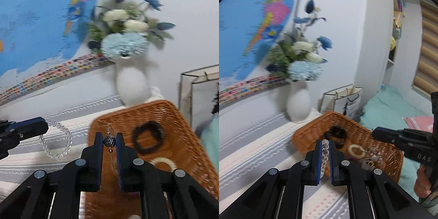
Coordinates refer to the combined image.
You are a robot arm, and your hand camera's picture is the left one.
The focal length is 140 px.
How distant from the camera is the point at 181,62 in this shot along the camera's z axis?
1.379 feet

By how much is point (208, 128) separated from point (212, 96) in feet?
0.748

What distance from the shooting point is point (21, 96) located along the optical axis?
503mm

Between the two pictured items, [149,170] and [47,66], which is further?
[47,66]

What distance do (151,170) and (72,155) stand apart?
0.989 ft

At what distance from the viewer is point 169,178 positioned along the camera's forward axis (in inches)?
2.68

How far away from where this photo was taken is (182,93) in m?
0.462

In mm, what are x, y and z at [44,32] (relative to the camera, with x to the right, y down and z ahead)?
(-223, -257, 361)

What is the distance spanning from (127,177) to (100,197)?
157 mm

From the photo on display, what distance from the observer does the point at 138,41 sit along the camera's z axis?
27.5 centimetres

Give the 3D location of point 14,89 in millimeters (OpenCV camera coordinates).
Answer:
(-416, -82, 480)

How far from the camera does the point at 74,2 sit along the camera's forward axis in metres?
0.310

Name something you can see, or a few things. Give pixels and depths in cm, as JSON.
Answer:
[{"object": "white ceramic vase", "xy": [132, 85], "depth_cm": 35.4}, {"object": "dark bead earring", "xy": [109, 141], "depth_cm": 12.0}]

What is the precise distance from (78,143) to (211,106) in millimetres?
480

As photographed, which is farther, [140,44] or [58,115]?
[58,115]

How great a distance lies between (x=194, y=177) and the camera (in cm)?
16.4

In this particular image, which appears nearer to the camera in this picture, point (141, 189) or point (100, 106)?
point (141, 189)

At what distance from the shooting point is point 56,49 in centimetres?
39.9
